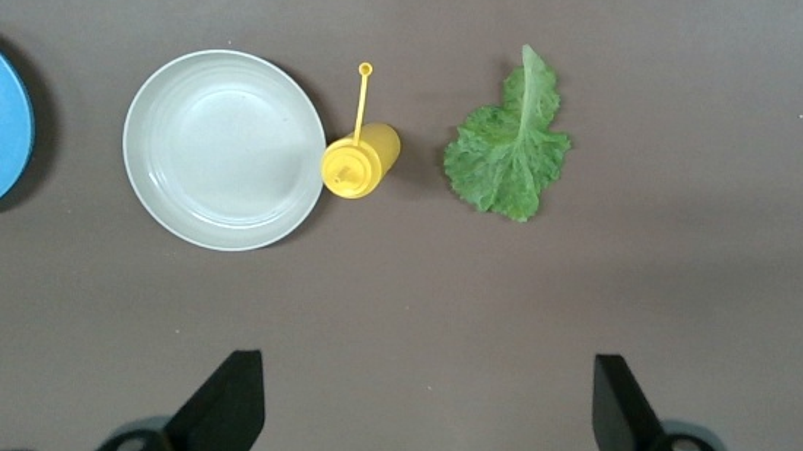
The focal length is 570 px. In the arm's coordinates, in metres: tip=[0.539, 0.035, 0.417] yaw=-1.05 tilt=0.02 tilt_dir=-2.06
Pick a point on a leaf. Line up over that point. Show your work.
Leaf: at (504, 158)
Going straight down, the gripper lands at: (452, 167)
Error right in the picture ≈ 0.051 m
Error up in the picture ≈ 0.010 m
Picture right, in the arm's axes = (cos(yaw), sin(yaw)) = (cos(-1.05), sin(-1.05)) = (0.498, -0.867)
Picture up, in the arm's axes = (-sin(yaw), cos(yaw)) = (0.867, 0.498)
Move = error right × picture right + error up × picture up = 0.051 × (0.498, -0.867) + 0.010 × (0.867, 0.498) = (0.034, -0.039) m
New position = tip + move = (0.539, 0.035) + (0.034, -0.039) = (0.573, -0.004) m
Length of the move = √(0.034² + (-0.039)²) = 0.052 m
Lined up to begin with (within 0.02 m)? 0.052 ≥ 0.02, so no
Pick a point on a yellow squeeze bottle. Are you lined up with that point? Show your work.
Yellow squeeze bottle: at (358, 159)
Going straight down, the gripper lands at: (452, 167)
Error right in the picture ≈ -0.069 m
Error up in the picture ≈ 0.027 m
Picture right, in the arm's axes = (cos(yaw), sin(yaw)) = (cos(-1.05), sin(-1.05)) = (0.498, -0.867)
Picture up, in the arm's axes = (-sin(yaw), cos(yaw)) = (0.867, 0.498)
Move = error right × picture right + error up × picture up = -0.069 × (0.498, -0.867) + 0.027 × (0.867, 0.498) = (-0.011, 0.073) m
New position = tip + move = (0.539, 0.035) + (-0.011, 0.073) = (0.528, 0.108) m
Length of the move = √((-0.011)² + 0.073²) = 0.074 m
Lined up (within 0.02 m)? 0.074 ≥ 0.02, so no
